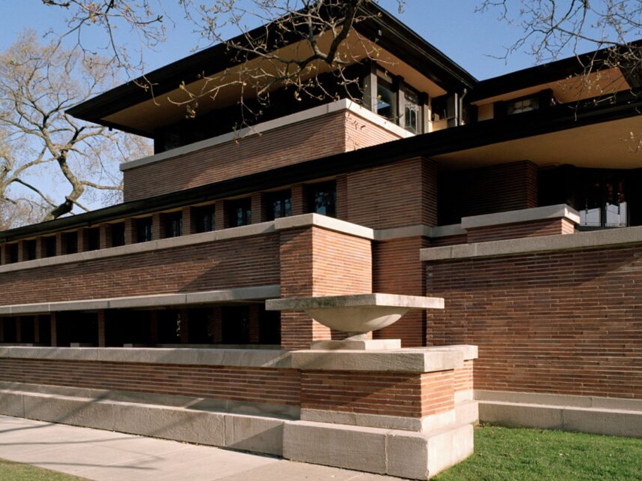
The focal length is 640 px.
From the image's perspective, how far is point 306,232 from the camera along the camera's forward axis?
41.2 ft

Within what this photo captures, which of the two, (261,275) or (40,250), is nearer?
(261,275)

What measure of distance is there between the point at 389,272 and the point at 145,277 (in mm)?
6923

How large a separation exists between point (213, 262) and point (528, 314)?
764cm

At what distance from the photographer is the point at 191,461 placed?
9770 millimetres

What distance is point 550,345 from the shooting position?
11069 mm

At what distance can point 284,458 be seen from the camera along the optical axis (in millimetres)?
9665

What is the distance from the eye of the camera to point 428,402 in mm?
8692

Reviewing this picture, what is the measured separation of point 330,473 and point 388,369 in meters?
1.61

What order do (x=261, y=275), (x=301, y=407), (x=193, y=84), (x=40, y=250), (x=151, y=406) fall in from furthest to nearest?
(x=40, y=250) → (x=193, y=84) → (x=261, y=275) → (x=151, y=406) → (x=301, y=407)

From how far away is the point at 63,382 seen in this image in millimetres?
14202

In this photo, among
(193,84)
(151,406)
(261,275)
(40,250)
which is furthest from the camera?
(40,250)

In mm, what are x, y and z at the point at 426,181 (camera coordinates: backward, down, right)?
(-14657, -1359, 2400)

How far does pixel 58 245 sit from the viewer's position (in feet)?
74.7

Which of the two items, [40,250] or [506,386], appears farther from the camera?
[40,250]

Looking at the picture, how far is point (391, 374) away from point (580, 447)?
2967 mm

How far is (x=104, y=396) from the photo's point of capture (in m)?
13.1

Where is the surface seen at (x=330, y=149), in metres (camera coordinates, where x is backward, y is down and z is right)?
(-17.10, -2.44, 0.26)

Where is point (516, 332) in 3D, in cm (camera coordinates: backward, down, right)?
(-1146, 163, 348)

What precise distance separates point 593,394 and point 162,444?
735 centimetres

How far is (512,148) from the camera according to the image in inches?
552

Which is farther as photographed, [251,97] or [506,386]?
[251,97]

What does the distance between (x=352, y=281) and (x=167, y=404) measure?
4.67m
